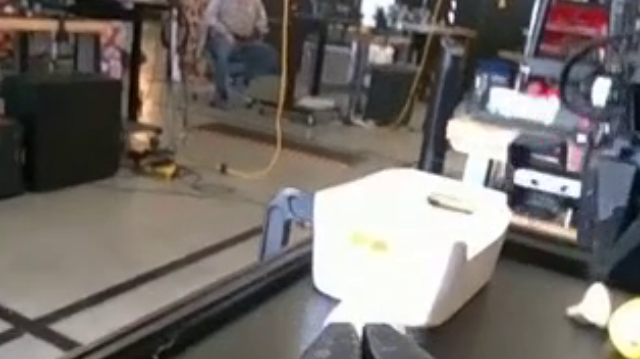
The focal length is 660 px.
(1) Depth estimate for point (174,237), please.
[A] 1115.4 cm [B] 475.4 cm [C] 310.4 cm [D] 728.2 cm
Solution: [C] 310.4 cm
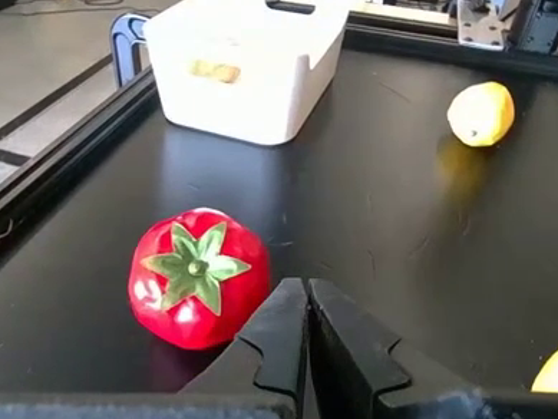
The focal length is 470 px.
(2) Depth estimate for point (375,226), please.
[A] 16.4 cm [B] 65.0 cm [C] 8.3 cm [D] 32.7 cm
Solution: [D] 32.7 cm
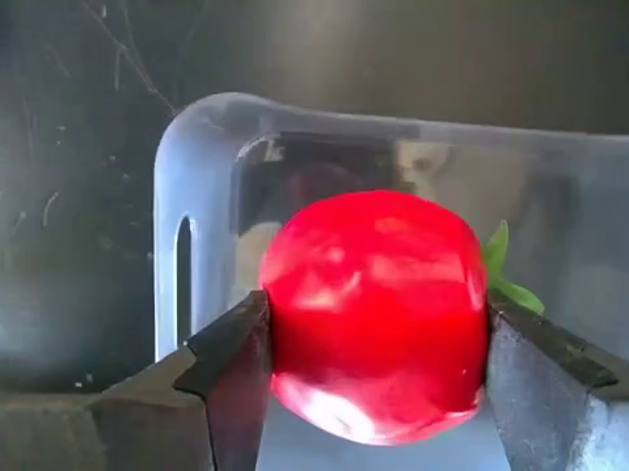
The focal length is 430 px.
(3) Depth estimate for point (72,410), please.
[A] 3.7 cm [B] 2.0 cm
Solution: [A] 3.7 cm
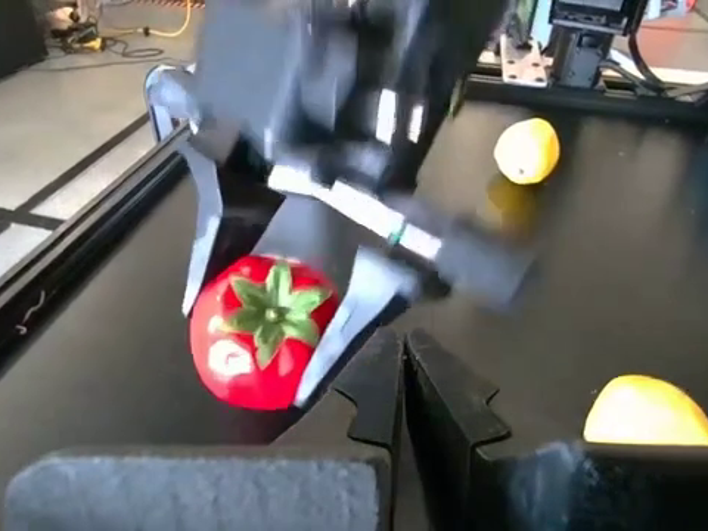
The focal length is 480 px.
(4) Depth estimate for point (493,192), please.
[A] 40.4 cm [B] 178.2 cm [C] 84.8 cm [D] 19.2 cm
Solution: [A] 40.4 cm
